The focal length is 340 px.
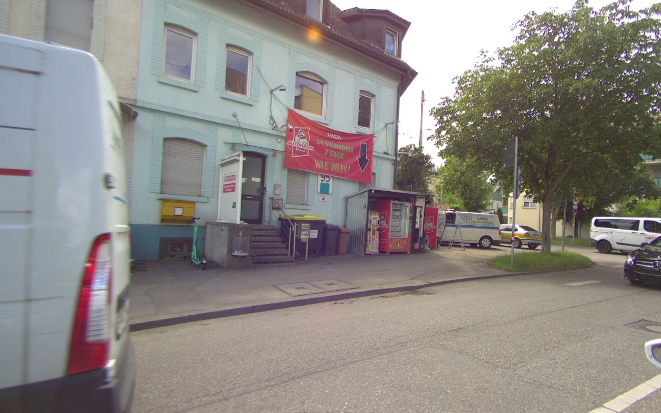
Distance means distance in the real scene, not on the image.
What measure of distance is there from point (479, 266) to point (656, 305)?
4.75m

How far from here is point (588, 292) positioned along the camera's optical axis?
7.57 metres

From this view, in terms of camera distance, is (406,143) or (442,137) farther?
(406,143)

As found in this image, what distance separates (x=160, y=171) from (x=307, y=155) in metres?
10.3

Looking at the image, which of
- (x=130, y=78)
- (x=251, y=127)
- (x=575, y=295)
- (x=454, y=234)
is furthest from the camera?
(x=454, y=234)

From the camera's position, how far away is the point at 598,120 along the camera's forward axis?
12.4 m

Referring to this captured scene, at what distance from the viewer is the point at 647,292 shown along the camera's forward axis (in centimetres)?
755

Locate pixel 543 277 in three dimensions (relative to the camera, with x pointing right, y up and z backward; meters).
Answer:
(5.88, -1.86, -9.48)

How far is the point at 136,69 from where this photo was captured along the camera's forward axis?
5.95 ft

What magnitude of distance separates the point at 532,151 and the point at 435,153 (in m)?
3.97

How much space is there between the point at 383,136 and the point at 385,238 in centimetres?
433

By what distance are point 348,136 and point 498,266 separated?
686cm

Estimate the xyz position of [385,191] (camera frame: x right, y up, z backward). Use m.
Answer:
(1.94, 0.62, -12.48)

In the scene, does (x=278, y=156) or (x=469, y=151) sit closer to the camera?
(x=278, y=156)

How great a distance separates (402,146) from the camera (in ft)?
73.6

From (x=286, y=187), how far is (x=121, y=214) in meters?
10.2

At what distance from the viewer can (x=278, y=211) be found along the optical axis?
11.5m

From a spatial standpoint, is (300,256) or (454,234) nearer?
(300,256)

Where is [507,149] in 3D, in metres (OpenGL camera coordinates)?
(6.04, 1.97, -11.69)

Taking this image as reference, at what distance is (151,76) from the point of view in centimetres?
183

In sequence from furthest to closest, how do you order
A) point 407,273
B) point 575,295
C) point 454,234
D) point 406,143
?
point 406,143 > point 454,234 > point 407,273 > point 575,295

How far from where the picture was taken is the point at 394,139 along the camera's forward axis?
14.7 metres

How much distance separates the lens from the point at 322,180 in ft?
41.0
